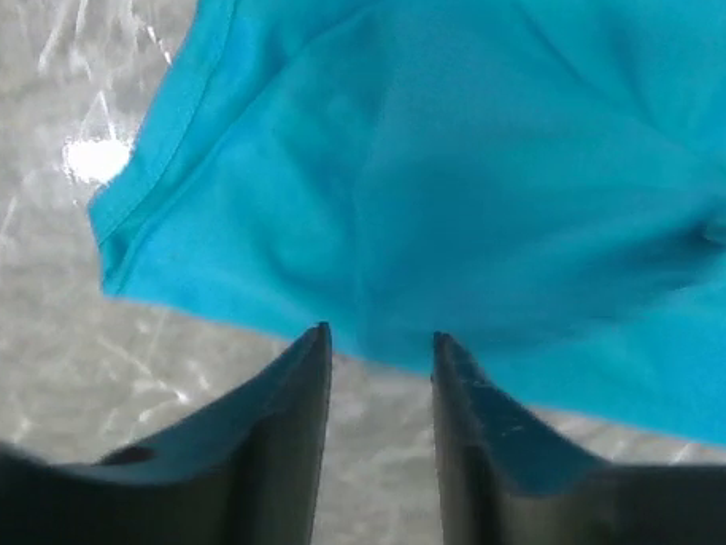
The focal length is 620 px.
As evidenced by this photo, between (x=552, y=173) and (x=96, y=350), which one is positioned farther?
(x=96, y=350)

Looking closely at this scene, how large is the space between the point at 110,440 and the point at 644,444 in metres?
0.255

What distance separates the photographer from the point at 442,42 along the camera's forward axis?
208mm

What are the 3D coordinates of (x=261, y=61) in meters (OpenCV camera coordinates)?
(-0.034, -0.072, 0.213)

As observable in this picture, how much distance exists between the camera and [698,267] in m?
0.230

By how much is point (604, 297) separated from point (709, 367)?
0.290ft

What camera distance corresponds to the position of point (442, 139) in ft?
0.701

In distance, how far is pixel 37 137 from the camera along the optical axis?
22.4cm

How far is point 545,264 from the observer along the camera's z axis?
0.229m

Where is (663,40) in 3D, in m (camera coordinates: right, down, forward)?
(0.110, -0.085, 0.218)

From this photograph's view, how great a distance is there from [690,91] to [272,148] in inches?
6.21

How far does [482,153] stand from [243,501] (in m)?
0.170

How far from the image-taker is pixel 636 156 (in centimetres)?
22.0

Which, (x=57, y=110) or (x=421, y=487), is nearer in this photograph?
(x=57, y=110)

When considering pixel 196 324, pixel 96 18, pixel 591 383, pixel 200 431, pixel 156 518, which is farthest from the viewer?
pixel 591 383

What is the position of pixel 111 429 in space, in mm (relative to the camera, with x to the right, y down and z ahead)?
(-109, 69, 279)

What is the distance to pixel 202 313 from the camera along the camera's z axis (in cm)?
24.9

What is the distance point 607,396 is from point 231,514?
10.09 inches

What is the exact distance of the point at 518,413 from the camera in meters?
0.093

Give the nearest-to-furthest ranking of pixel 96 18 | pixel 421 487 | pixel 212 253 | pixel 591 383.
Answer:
pixel 96 18 → pixel 212 253 → pixel 591 383 → pixel 421 487

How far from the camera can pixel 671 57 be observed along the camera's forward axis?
221mm

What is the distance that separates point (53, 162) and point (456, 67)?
0.147 m

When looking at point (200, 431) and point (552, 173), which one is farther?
point (552, 173)
